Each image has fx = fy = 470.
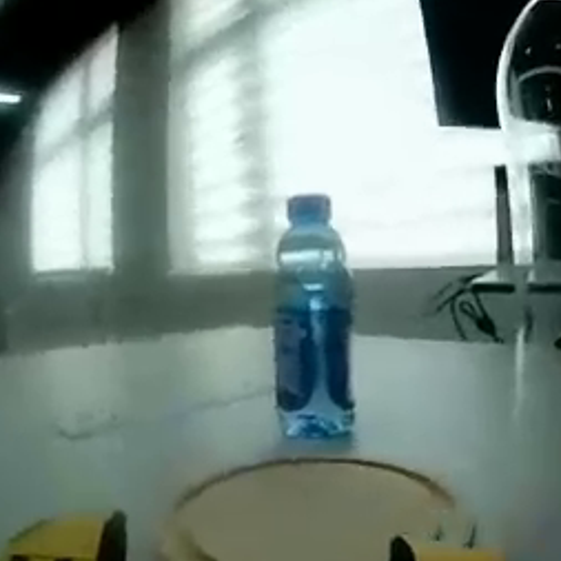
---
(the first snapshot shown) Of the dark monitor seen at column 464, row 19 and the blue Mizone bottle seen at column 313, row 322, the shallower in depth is the blue Mizone bottle.
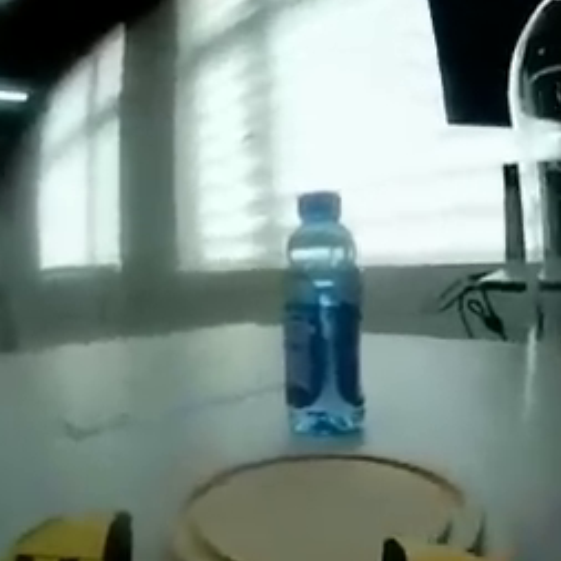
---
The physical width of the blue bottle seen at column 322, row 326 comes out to 6.6 centimetres.
